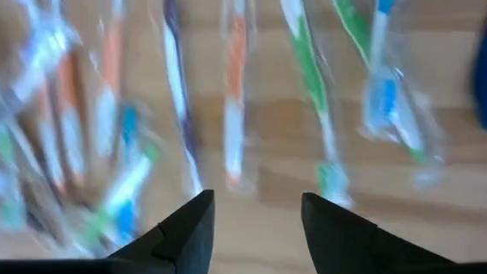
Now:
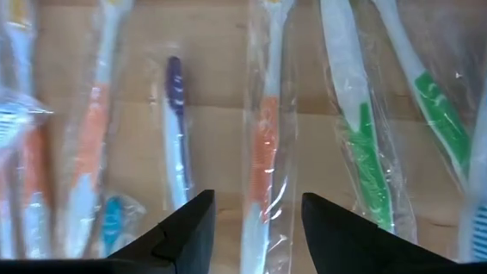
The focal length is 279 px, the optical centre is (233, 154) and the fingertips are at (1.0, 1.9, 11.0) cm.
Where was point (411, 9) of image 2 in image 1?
out of view
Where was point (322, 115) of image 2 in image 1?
[274, 27]
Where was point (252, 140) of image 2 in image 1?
[227, 53]
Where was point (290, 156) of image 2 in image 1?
[254, 62]
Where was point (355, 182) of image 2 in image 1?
[299, 74]
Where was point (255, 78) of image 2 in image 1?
[228, 4]
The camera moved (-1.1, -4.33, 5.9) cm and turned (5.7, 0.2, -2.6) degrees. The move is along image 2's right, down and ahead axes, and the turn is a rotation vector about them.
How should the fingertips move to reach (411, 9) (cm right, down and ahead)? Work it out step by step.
Same point in image 1: out of view, so can't triangulate
Depth by eye ≈ 10.6 cm
Right of the camera ≈ 6.9 cm
Down from the camera ≈ -5.6 cm
From the fingertips = (right, down, depth) - fingertips = (6.9, -5.6, 10.6) - (1.0, 1.9, 11.0) = (5.9, -7.5, -0.4) cm
Would closing now pinch that exact spot? no
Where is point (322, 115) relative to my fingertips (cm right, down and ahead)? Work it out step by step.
Same point in image 1: (274, 27)
Lens distortion: small
Without the rotation = (274, 27) rotated by (-5.7, -0.2, 2.6) degrees = (276, 61)
Shift in y = 61 - 115 = -54 px
Pixels from centre = 61 - 154 = -93 px
Depth = (focal length × move down - pixels from centre × move ahead) / shift = (279 × (-4.33) - (-93) × 5.9) / (-54) = (-1208.07 - (-548.7)) / (-54) = -659.37 / (-54) = 12.2 cm
Right of the camera = (x - centre x) × depth / focal length = (322 - 233) × 12.2 / 279 = 3.9 cm
Down from the camera = (y - centre y) × depth / focal length = (115 - 154) × 12.2 / 279 = -1.7 cm
From the fingertips = (right, down, depth) - fingertips = (3.9, -1.7, 12.2) - (1.0, 1.9, 11.0) = (2.9, -3.6, 1.2) cm
Would closing now pinch that exact spot? no
